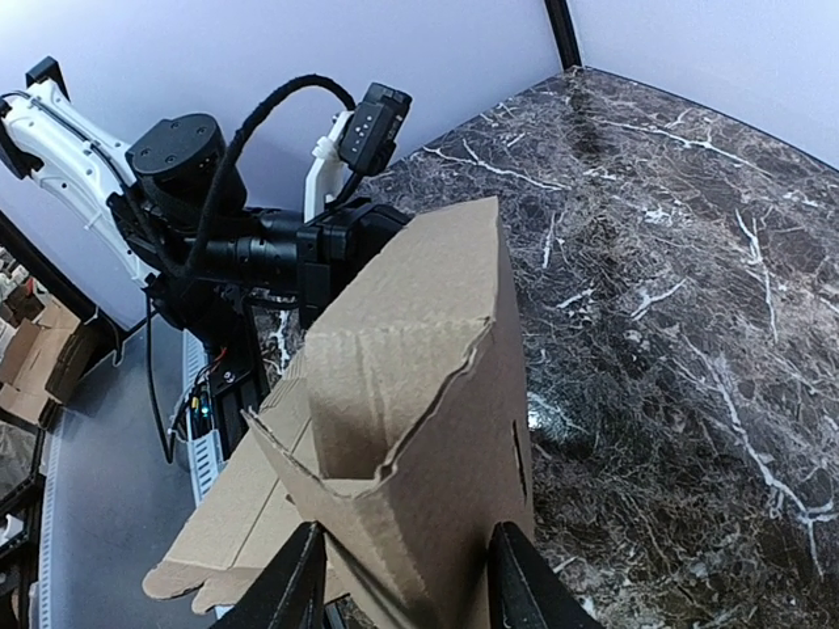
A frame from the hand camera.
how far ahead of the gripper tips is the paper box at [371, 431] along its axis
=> 0.023m
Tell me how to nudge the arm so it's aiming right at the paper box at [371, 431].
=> 0.009m to the left and 0.015m up
